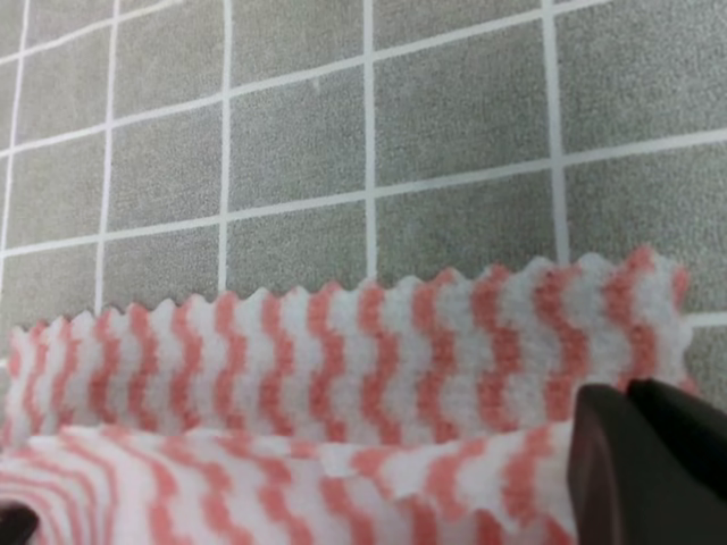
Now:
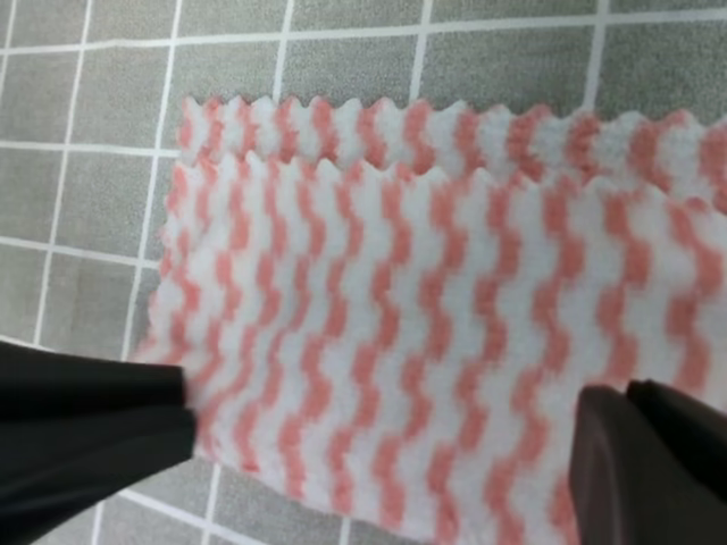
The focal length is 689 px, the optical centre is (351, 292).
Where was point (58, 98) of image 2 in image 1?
out of view
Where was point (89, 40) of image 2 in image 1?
out of view
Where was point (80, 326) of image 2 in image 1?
out of view
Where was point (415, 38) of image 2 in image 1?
[217, 226]
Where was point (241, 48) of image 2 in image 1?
[63, 253]
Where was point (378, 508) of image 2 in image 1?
out of view
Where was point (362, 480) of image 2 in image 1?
out of view
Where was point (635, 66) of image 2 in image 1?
[406, 232]
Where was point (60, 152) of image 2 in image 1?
out of view
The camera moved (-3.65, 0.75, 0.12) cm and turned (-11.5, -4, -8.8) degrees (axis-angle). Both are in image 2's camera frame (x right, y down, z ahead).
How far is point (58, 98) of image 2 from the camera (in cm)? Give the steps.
Same point in image 1: out of view, so can't triangulate
Estimated depth ≈ 27.0 cm
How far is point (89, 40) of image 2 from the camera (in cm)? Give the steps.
Same point in image 1: out of view, so can't triangulate
Estimated depth ≈ 26.3 cm
